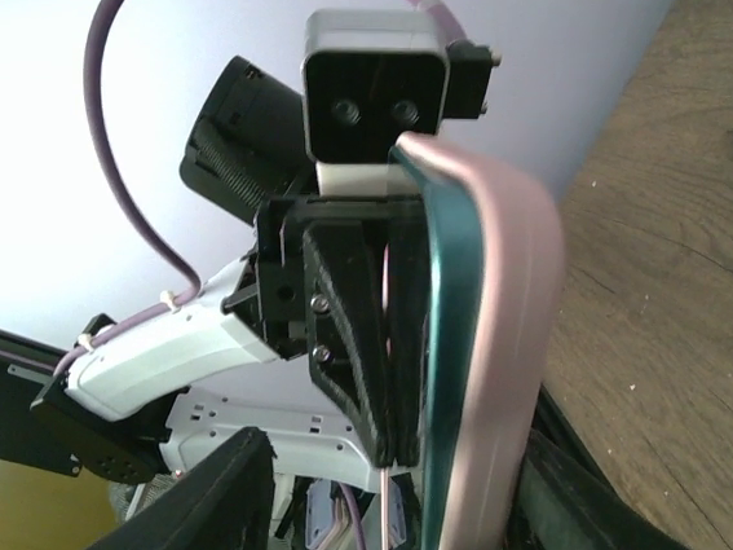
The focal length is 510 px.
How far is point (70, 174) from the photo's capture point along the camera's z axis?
0.632 metres

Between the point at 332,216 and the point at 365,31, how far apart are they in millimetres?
59

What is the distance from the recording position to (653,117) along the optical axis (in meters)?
0.511

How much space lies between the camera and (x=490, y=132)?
666 millimetres

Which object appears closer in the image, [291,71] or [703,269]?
[703,269]

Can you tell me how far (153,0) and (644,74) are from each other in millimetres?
562

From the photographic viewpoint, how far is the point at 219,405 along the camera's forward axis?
1.442 ft

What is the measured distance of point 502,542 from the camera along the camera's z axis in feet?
0.271

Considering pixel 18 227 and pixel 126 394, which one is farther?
pixel 18 227

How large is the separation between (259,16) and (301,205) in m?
0.497

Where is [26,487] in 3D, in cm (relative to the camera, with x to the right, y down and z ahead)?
(-164.2, 102.5, 245.7)

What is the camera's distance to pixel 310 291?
177mm

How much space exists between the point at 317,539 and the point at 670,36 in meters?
0.894

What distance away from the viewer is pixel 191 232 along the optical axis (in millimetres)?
680

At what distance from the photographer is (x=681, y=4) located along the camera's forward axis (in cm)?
53.6

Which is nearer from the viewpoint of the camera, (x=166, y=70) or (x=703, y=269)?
(x=703, y=269)

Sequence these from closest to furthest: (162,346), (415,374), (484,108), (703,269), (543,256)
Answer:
1. (543,256)
2. (415,374)
3. (484,108)
4. (162,346)
5. (703,269)

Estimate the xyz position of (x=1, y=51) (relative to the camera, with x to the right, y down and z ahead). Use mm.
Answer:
(-411, -252, 575)

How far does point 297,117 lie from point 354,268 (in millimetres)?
117

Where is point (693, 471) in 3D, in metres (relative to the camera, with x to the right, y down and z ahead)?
(0.217, 0.130, 0.325)

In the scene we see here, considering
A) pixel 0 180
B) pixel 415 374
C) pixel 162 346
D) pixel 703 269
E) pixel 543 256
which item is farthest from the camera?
pixel 0 180

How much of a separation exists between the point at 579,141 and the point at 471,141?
14.9 cm

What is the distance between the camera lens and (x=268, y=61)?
1.974 ft
